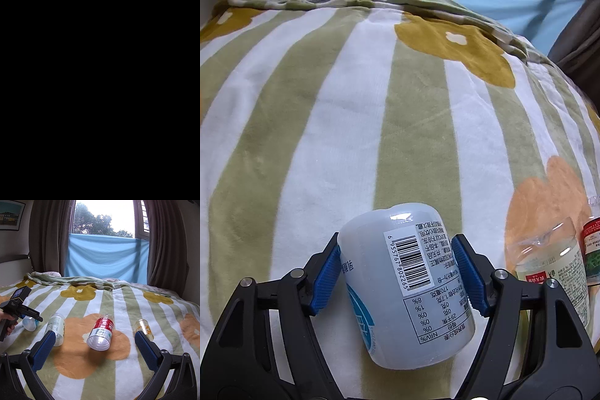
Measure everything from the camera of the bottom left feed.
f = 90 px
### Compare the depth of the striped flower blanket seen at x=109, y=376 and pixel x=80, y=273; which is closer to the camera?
The striped flower blanket seen at x=109, y=376

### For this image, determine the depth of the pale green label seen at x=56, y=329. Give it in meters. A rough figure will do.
~0.24 meters

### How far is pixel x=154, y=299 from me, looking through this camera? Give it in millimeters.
~551 millimeters

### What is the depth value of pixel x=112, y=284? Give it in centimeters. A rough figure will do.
~74 centimeters

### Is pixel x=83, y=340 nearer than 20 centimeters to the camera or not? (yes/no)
No

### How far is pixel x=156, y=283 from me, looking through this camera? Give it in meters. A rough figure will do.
~0.99 meters

